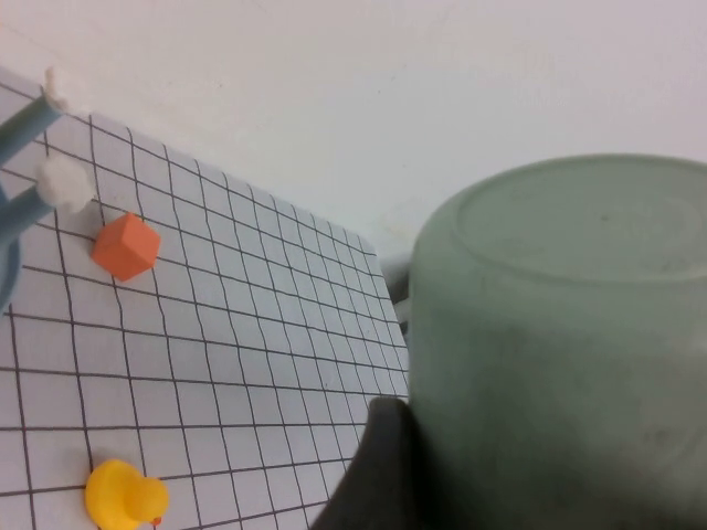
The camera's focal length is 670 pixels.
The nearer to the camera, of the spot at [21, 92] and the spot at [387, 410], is the spot at [387, 410].
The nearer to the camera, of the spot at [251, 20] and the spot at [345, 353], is the spot at [251, 20].
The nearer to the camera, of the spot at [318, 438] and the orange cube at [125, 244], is the orange cube at [125, 244].
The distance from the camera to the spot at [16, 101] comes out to 43.2 centimeters.
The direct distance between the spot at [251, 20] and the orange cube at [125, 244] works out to 18.1 centimeters.
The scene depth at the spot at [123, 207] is 47.7 centimeters.
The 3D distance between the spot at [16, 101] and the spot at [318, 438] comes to 34.0 centimeters.
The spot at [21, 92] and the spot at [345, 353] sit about 36.3 centimeters from each other.
